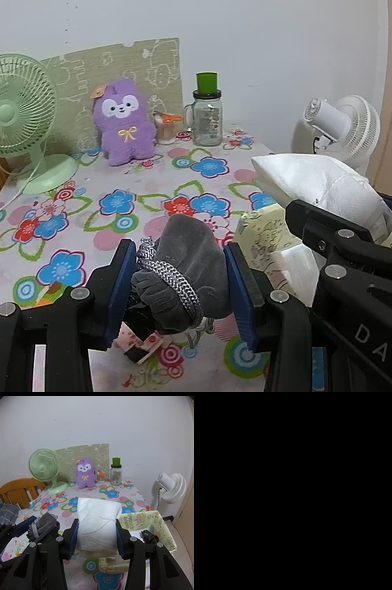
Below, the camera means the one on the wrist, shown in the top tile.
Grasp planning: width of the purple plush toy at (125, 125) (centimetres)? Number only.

13.0

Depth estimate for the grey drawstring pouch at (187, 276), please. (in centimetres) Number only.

10.3

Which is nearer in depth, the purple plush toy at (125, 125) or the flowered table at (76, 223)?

flowered table

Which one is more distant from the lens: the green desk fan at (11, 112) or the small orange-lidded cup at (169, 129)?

small orange-lidded cup

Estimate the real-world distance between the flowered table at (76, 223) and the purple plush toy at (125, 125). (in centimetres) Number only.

26.4

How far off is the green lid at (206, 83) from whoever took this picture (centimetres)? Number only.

57.4

